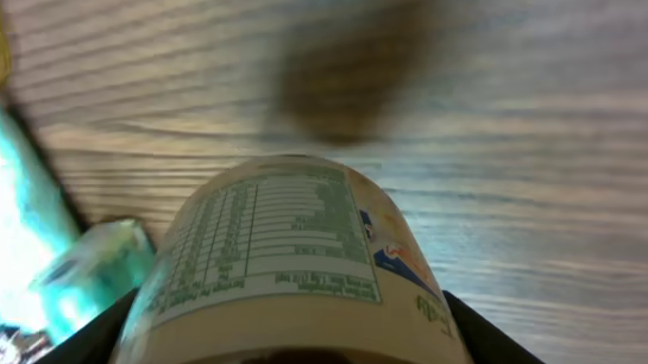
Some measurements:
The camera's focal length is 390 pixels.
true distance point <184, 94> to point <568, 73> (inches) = 5.3
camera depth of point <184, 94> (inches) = 5.9
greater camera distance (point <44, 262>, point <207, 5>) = point <44, 262>
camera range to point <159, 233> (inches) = 7.5
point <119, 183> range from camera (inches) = 7.0
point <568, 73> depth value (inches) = 4.9
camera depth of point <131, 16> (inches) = 5.4
